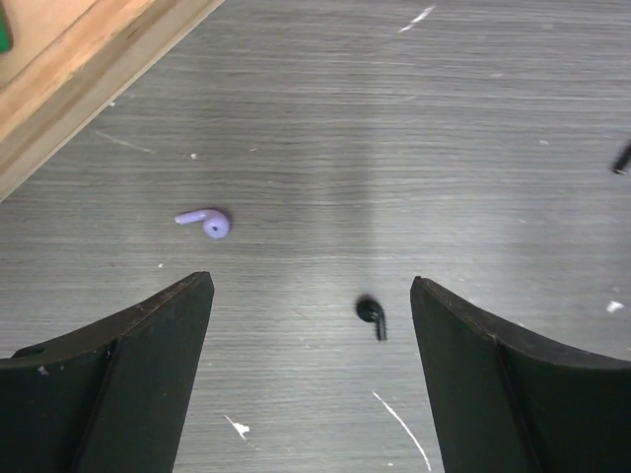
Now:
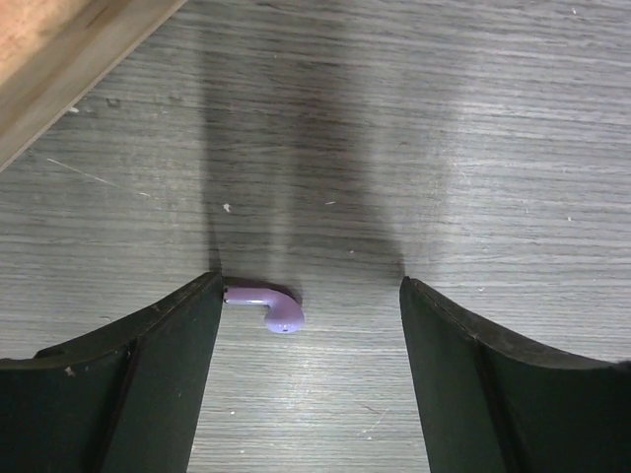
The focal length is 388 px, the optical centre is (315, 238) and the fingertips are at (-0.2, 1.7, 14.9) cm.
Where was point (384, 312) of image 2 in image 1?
[298, 226]
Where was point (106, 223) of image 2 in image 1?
[123, 169]
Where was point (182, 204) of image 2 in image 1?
[168, 155]
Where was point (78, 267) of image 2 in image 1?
[104, 201]
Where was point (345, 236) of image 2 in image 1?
[266, 171]
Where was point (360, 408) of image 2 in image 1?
[295, 314]
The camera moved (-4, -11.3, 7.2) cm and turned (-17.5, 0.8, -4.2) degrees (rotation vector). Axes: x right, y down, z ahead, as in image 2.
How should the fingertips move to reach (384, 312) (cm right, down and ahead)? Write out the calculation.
In image 1: (298, 226)
Lens distortion: small
Corrected for the turn = (298, 226) rotated by (17.5, -0.8, 4.2) degrees = (297, 101)
Disparity in y = 101 - 312 = -211 px
Pixels from centre = 101 - 238 = -137 px
Depth = (focal length * move down - pixels from centre * move ahead) / disparity = (388 * (-11.3) - (-137) * 7.2) / (-211) = (-4384.4 - (-986.4)) / (-211) = -3398 / (-211) = 16.1 cm
Right of the camera = (x - centre x) * depth / focal length = (384 - 315) * 16.1 / 388 = 2.9 cm
Down from the camera = (y - centre y) * depth / focal length = (312 - 238) * 16.1 / 388 = 3.1 cm
From the fingertips = (right, down, depth) - fingertips = (2.9, 3.1, 16.1) - (-0.2, 1.7, 14.9) = (3.1, 1.4, 1.2) cm
Between the fingers? maybe
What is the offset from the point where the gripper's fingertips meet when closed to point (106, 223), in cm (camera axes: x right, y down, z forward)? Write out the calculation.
In image 1: (123, 169)
Lens distortion: small
Corrected for the turn = (123, 169) rotated by (17.5, -0.8, 4.2) degrees = (104, 17)
Disparity in y = 17 - 223 = -206 px
Pixels from centre = 17 - 238 = -221 px
Depth = (focal length * move down - pixels from centre * move ahead) / disparity = (388 * (-11.3) - (-221) * 7.2) / (-206) = (-4384.4 - (-1591.2)) / (-206) = -2793.2 / (-206) = 13.6 cm
Right of the camera = (x - centre x) * depth / focal length = (106 - 315) * 13.6 / 388 = -7.3 cm
Down from the camera = (y - centre y) * depth / focal length = (223 - 238) * 13.6 / 388 = -0.5 cm
From the fingertips = (right, down, depth) - fingertips = (-7.3, -0.5, 13.6) - (-0.2, 1.7, 14.9) = (-7.1, -2.2, -1.3) cm
Between the fingers? no
